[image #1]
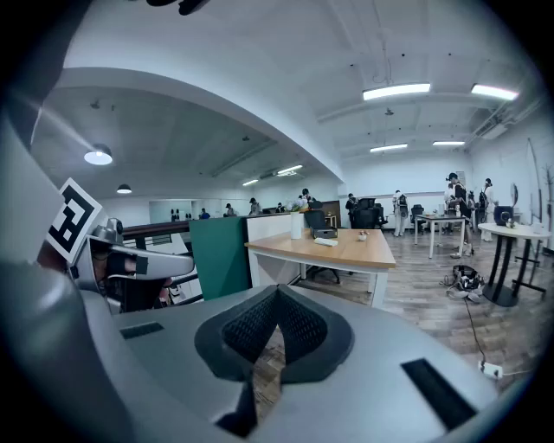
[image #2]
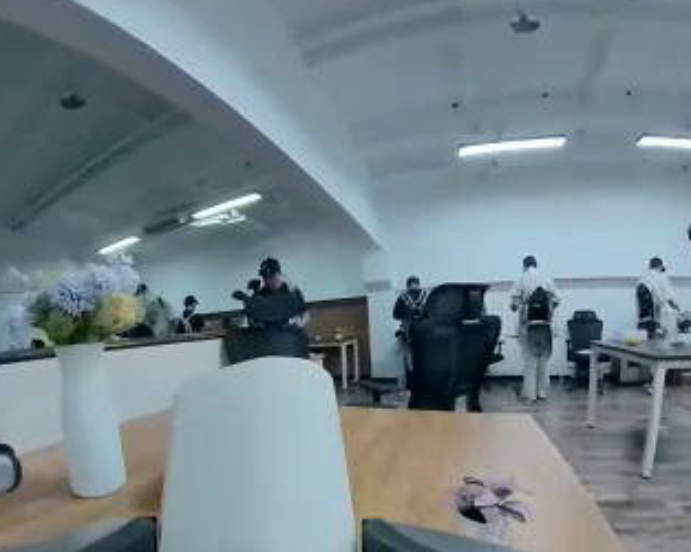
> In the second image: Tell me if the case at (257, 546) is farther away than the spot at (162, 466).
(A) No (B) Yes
(A)
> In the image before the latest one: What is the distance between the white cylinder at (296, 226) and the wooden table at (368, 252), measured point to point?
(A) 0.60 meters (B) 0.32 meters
(A)
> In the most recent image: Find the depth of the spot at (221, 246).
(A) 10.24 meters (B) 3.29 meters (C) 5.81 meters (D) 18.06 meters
(C)
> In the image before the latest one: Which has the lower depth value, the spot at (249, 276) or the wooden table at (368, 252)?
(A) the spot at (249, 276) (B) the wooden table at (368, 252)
(B)
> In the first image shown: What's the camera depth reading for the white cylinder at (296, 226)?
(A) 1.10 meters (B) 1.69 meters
(A)
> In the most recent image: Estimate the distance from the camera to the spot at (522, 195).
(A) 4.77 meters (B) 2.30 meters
(A)
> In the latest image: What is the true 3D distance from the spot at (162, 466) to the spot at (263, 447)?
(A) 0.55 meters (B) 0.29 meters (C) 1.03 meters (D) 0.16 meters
(A)
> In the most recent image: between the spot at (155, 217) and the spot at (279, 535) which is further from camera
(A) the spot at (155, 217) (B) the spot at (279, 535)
(A)
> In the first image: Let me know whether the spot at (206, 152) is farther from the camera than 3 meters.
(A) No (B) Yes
(B)
